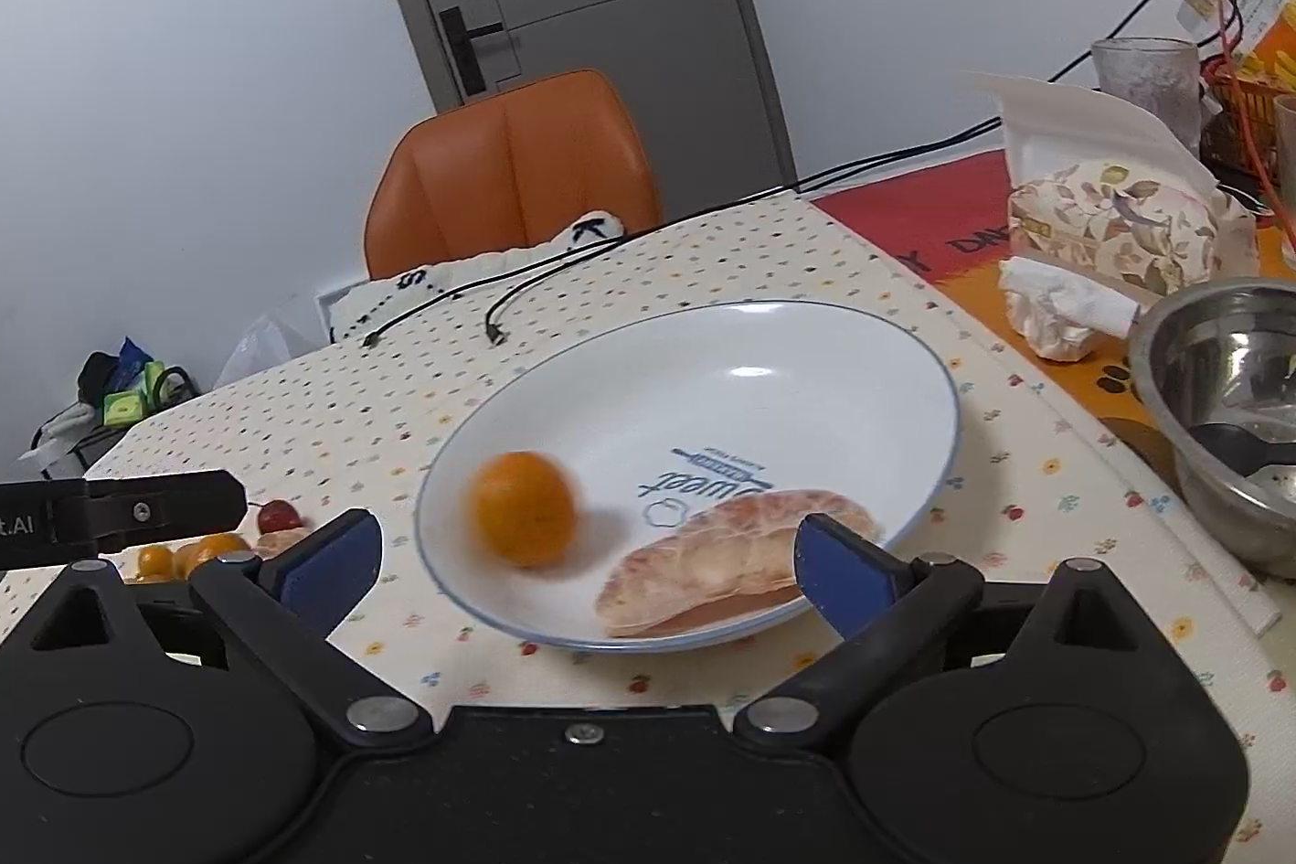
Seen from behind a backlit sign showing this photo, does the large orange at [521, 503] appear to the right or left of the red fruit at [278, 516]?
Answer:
left
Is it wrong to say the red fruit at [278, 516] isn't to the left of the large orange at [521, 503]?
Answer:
yes
